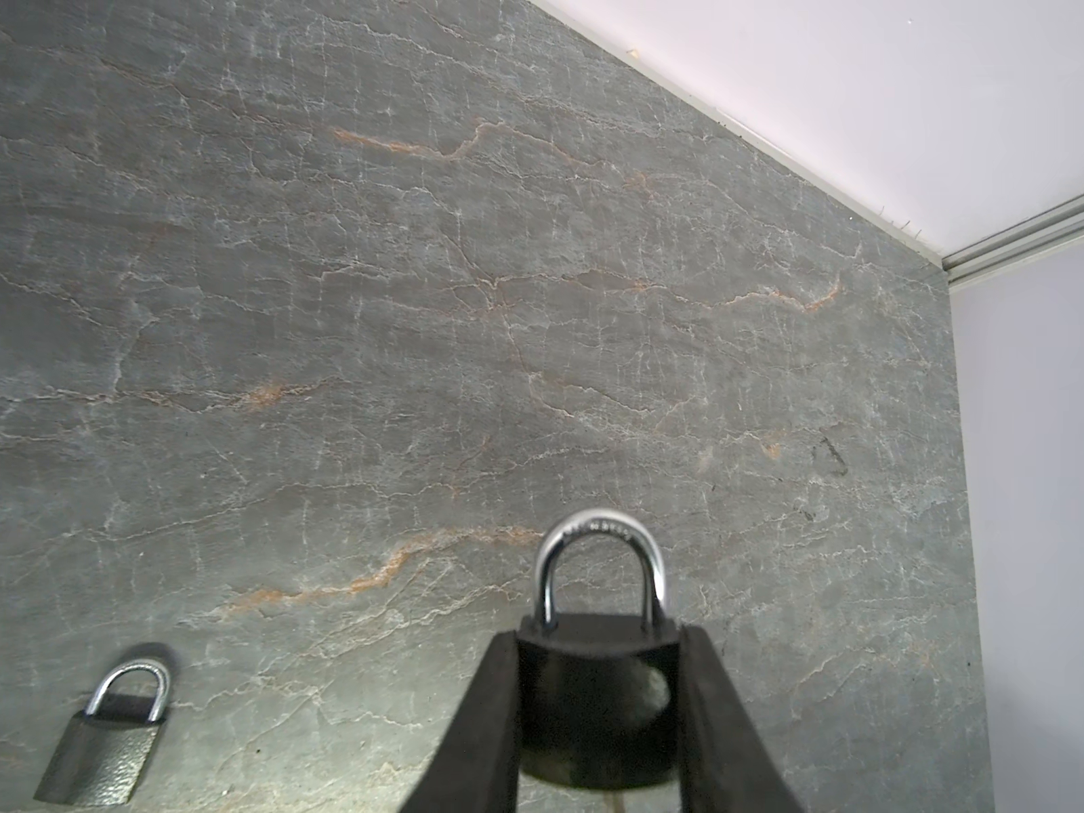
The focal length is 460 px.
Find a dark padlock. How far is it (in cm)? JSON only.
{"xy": [596, 673], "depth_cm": 8.5}
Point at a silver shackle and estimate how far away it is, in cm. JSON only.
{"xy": [596, 520], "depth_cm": 8.9}
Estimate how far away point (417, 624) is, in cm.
26.3
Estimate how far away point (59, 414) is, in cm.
21.7
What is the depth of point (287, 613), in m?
0.238
